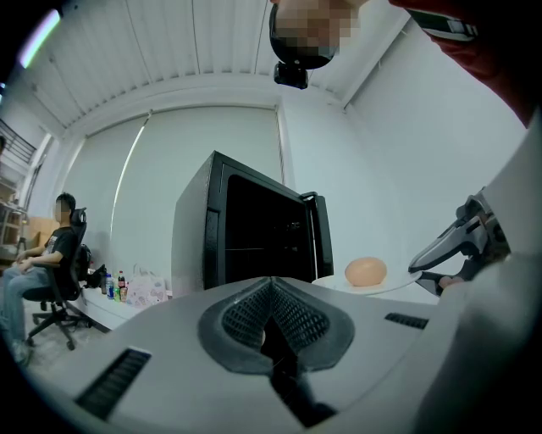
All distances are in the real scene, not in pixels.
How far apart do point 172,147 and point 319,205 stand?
161.6 cm

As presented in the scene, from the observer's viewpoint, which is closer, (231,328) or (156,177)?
(231,328)

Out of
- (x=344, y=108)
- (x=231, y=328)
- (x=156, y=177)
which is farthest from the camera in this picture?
(x=344, y=108)

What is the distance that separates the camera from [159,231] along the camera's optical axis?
3.169ft

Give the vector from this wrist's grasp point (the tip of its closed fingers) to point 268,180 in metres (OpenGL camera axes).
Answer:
(-0.015, 0.153, -0.247)

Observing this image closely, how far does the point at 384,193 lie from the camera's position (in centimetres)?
122.1

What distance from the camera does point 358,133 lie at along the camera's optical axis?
1.416 metres

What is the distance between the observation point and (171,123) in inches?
46.16

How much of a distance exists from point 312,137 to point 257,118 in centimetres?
74.7

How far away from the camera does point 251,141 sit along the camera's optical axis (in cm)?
128.7

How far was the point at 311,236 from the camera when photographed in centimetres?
46.0

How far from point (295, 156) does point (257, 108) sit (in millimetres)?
988

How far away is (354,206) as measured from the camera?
3.694 ft

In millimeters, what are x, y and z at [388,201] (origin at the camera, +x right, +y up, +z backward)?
(1376, 168, -1183)

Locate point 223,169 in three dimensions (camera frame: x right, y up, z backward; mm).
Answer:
(-99, 96, -250)

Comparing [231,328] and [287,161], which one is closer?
[231,328]

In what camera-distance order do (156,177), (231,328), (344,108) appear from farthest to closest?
(344,108), (156,177), (231,328)

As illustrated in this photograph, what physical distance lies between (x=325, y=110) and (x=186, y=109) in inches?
74.25

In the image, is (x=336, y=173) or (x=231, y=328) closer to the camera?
(x=231, y=328)

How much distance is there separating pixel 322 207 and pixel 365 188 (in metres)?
1.152

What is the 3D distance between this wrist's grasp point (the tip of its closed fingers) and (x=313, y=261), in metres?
0.373

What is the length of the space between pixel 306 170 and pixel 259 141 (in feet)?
2.082

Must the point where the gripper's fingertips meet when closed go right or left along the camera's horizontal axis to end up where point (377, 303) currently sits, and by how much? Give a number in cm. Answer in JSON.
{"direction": "right", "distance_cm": 5.3}

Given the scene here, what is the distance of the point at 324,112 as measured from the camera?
4.489 feet

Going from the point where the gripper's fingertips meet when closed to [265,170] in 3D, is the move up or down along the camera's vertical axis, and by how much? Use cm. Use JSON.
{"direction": "up", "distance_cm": 50.5}

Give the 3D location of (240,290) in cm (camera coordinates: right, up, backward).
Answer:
(-2.2, -5.4, -8.3)

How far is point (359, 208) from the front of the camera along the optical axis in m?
1.134
